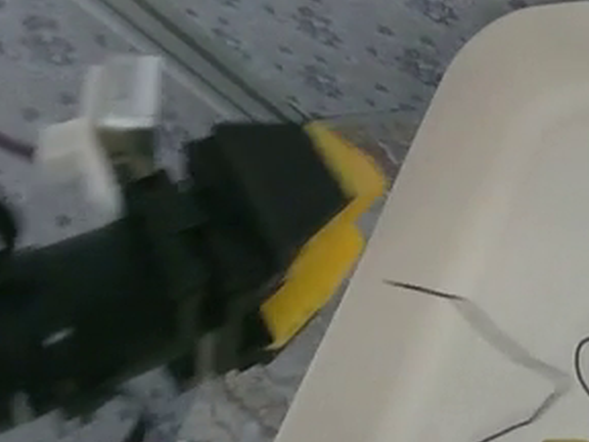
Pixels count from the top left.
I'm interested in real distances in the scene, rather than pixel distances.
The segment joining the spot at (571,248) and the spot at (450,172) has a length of eighty-nine millimetres.
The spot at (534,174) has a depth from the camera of five hundred thirteen millimetres.
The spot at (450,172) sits five hundred five millimetres from the camera.
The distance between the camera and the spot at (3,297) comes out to two hundred fifty-six millimetres.
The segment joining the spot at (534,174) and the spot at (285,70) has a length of two hundred sixty-seven millimetres.
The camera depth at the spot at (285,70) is six hundred ninety-seven millimetres.
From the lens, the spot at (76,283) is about two hundred sixty millimetres away.
